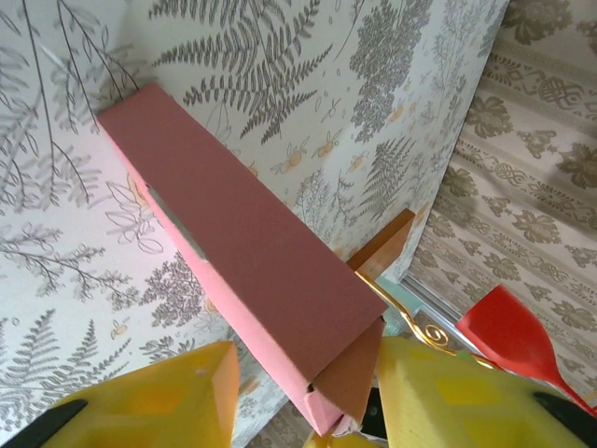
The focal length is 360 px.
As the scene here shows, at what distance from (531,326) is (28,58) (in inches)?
20.07

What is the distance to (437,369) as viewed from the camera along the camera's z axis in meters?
0.072

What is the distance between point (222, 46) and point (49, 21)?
0.068 meters

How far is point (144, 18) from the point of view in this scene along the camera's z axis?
0.133 m

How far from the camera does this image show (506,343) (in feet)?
1.423

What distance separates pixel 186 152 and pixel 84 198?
69mm

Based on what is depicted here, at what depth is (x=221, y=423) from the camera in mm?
77

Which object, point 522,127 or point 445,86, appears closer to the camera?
point 445,86

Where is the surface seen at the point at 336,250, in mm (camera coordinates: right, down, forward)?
(42, 31, 438)

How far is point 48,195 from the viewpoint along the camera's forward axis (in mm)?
147

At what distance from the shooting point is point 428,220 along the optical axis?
0.745 metres

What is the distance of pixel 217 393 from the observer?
0.075 m

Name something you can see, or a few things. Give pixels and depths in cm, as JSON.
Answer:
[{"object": "box", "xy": [243, 243], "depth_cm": 10.2}]

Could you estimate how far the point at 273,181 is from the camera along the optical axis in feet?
0.845

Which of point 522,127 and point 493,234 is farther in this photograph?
point 493,234

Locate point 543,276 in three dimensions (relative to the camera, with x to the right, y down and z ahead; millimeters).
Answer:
(408, 88, 607)

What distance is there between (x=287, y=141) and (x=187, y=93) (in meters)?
0.087

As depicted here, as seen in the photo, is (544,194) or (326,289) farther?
(544,194)
